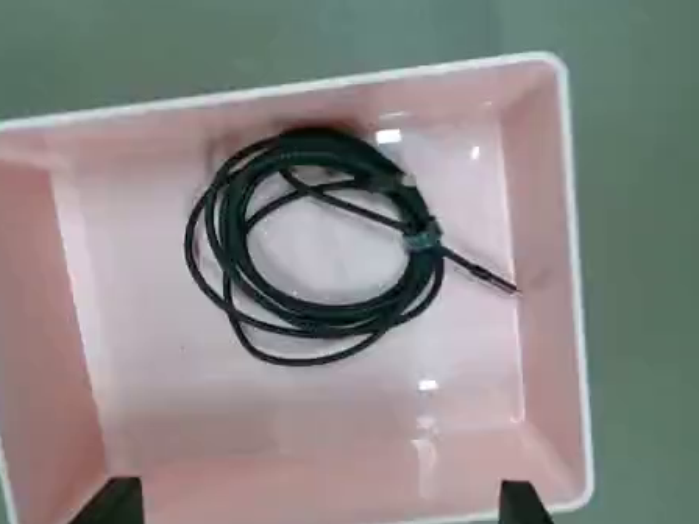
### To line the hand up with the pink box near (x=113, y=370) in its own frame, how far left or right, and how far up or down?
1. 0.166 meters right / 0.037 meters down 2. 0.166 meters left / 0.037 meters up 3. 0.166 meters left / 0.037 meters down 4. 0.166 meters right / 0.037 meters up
3. 0.166 meters left / 0.037 meters down

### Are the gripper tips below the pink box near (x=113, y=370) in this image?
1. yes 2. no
1. yes

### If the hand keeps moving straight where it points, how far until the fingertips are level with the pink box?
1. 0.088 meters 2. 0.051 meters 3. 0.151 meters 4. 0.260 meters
4. 0.260 meters

